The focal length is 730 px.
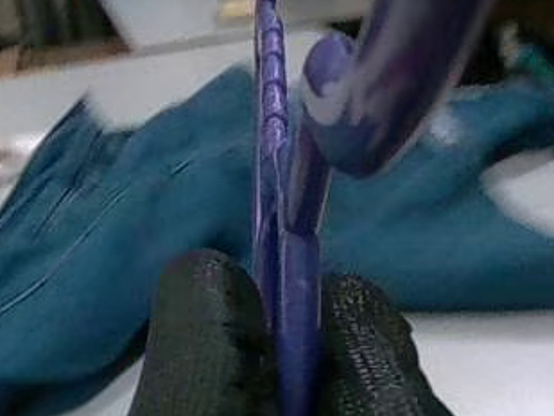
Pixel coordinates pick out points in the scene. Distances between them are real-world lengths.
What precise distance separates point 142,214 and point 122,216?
0.011 m

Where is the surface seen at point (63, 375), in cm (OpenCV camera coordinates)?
(-8.0, 6.4, 26.6)

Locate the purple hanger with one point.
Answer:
[275, 138]

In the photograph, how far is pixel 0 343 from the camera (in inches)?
10.38

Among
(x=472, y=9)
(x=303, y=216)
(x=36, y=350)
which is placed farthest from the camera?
(x=36, y=350)

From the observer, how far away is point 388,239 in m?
0.334

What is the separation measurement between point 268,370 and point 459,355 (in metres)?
0.237

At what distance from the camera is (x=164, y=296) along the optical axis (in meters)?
0.077

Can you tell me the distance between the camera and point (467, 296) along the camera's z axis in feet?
1.032

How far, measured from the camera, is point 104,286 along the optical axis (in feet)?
0.964

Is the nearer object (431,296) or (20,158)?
(431,296)

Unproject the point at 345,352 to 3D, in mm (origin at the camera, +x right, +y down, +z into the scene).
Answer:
(7, 14, 71)

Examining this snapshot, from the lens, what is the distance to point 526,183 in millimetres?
410

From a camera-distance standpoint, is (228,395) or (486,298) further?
(486,298)

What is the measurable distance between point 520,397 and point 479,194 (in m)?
0.129

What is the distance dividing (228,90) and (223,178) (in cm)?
13.1

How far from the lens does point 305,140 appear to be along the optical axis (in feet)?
0.226

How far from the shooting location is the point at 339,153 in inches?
2.37
